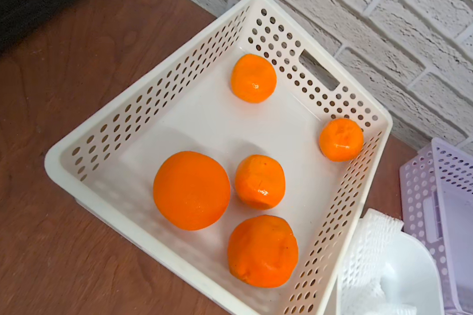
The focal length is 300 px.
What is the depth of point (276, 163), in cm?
35.7
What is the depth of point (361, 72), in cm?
51.1
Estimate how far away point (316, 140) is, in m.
0.464
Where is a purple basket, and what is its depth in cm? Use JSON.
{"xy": [471, 211], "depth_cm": 58.8}
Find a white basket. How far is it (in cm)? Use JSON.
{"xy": [178, 109], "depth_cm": 37.6}
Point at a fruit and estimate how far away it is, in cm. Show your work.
Pixel: (252, 76)
Edge pixels: (233, 69), (274, 89)
Size in pixels = sqrt((274 - 233)^2 + (89 - 69)^2) = 46 px
Physical size ≈ 5.8 cm
Depth = focal length * physical size / size in pixels = 300 * 5.8 / 46 = 37.8 cm
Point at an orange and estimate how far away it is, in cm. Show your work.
Pixel: (190, 182)
Edge pixels: (160, 167), (222, 213)
Size in pixels = sqrt((222 - 160)^2 + (213 - 167)^2) = 77 px
Physical size ≈ 7.3 cm
Depth = focal length * physical size / size in pixels = 300 * 7.3 / 77 = 28.4 cm
